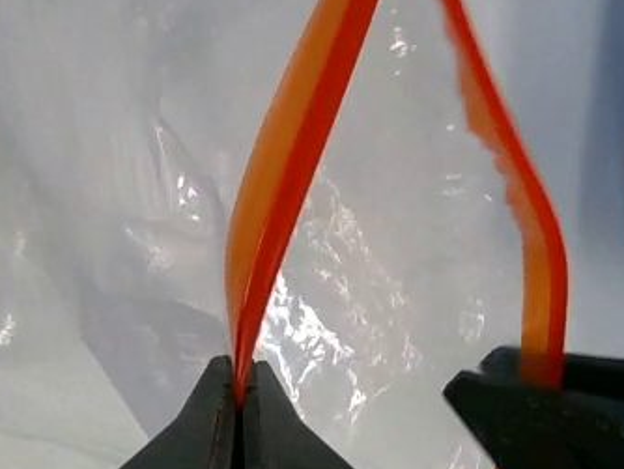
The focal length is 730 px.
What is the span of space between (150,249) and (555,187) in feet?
0.729

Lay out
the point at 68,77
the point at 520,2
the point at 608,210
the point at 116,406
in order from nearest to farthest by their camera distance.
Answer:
1. the point at 68,77
2. the point at 116,406
3. the point at 520,2
4. the point at 608,210

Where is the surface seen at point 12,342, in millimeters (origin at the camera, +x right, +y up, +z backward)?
(-134, -48, -313)

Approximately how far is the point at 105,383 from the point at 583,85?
0.290 m

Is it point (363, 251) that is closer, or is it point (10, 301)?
point (10, 301)

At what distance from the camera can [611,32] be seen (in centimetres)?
40.0

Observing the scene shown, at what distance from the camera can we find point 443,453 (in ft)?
1.378

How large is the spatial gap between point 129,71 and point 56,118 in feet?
0.120

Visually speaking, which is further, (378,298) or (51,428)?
(378,298)

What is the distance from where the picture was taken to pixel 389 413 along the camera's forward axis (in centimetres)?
39.9

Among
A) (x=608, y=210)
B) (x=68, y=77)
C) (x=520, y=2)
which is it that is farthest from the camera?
(x=608, y=210)

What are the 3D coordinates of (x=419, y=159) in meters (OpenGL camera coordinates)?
(0.053, 0.037, -0.372)

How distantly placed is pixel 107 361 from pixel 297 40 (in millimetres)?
171

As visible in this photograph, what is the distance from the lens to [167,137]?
0.321 m

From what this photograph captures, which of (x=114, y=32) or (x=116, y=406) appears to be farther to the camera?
(x=116, y=406)

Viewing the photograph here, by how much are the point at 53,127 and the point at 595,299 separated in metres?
0.316

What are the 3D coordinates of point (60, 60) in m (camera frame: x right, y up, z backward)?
(-0.104, 0.072, -0.298)

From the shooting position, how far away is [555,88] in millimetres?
394

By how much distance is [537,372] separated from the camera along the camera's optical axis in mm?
246

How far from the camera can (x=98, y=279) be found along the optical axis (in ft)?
1.056

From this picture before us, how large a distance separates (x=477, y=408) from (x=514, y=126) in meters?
0.203

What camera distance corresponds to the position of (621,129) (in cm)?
41.6

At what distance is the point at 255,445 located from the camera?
0.097 m
